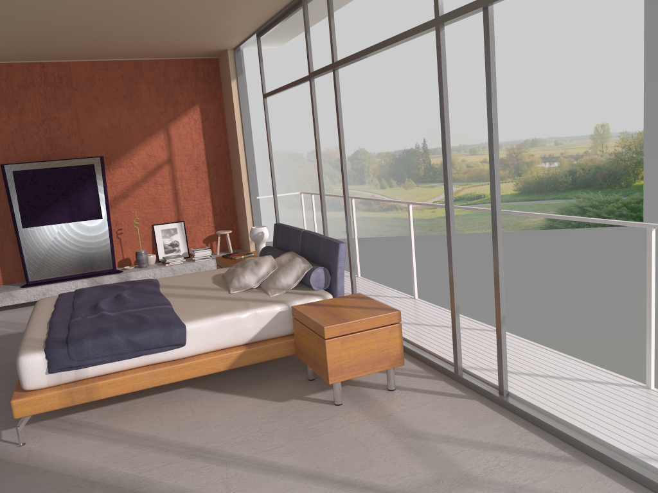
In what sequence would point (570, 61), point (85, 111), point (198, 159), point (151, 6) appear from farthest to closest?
1. point (570, 61)
2. point (198, 159)
3. point (85, 111)
4. point (151, 6)

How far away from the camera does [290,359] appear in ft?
15.4

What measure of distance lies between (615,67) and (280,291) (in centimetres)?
2145

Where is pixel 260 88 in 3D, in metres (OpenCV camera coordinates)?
(-3.06, -7.06, 25.49)

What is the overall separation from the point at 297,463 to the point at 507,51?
73.5ft

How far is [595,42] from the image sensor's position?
2147cm

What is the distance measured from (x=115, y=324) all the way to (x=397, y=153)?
21290 millimetres

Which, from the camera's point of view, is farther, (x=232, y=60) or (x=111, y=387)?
(x=232, y=60)

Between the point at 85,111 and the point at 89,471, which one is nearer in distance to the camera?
the point at 89,471

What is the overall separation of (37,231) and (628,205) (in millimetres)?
21439

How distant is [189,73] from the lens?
8.27 meters

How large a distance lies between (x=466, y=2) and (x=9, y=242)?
2014cm

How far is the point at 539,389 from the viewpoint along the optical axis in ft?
11.7

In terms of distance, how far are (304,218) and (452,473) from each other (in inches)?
237

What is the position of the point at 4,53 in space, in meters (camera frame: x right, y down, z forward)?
(-3.92, -2.33, 6.89)

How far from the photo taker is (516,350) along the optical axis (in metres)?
4.25

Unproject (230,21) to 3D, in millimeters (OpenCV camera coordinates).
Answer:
(-1089, -2488, 6294)

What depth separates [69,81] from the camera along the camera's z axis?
25.2 feet

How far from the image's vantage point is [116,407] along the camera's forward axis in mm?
4047

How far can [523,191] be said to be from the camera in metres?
23.2

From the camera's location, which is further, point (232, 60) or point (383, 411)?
point (232, 60)

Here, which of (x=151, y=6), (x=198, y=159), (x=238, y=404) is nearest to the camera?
(x=238, y=404)

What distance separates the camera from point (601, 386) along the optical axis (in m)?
3.54
